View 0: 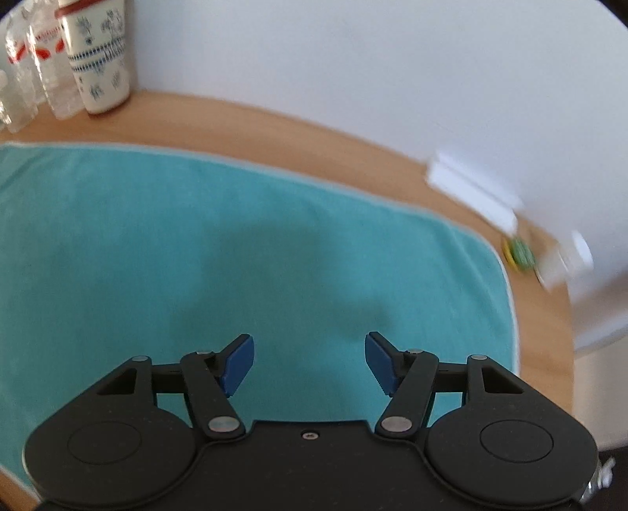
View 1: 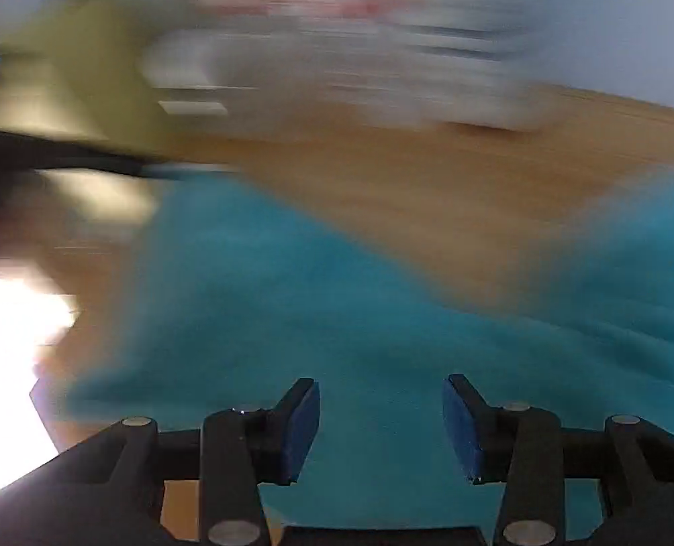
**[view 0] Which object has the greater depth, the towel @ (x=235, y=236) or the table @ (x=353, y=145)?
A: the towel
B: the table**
B: the table

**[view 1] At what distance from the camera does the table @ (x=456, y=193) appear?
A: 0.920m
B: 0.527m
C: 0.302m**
C: 0.302m

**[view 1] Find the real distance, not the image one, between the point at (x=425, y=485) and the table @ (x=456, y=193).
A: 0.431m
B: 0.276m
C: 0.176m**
C: 0.176m

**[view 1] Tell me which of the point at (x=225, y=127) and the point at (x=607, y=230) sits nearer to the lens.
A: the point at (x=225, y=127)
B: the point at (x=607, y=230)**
B: the point at (x=607, y=230)

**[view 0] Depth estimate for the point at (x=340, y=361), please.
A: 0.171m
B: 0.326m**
A: 0.171m

